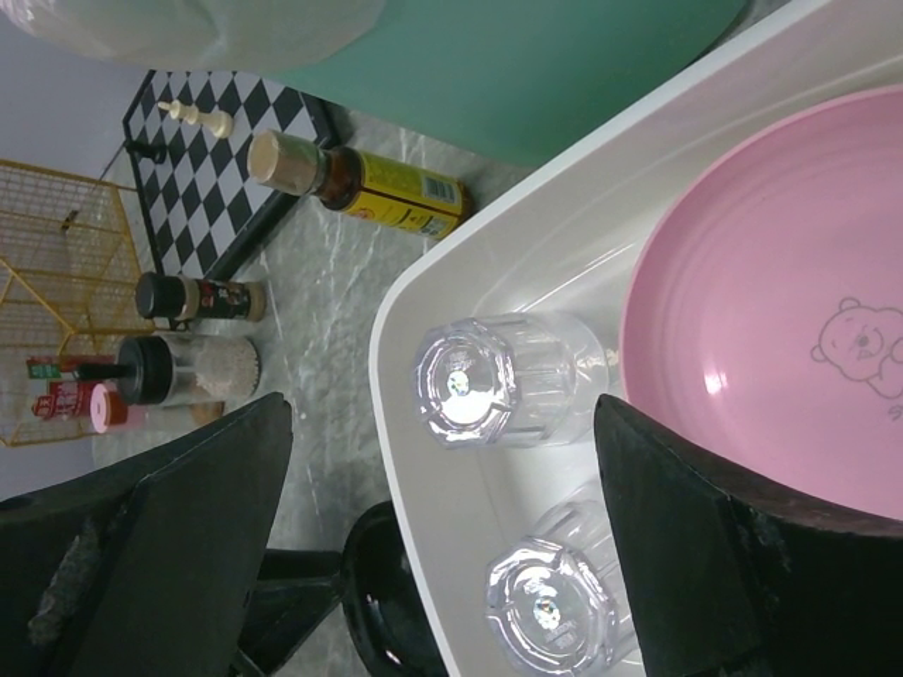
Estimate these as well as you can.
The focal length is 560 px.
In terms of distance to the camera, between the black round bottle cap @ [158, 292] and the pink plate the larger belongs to the black round bottle cap.
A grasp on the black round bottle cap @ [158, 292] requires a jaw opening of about 4.2 centimeters.
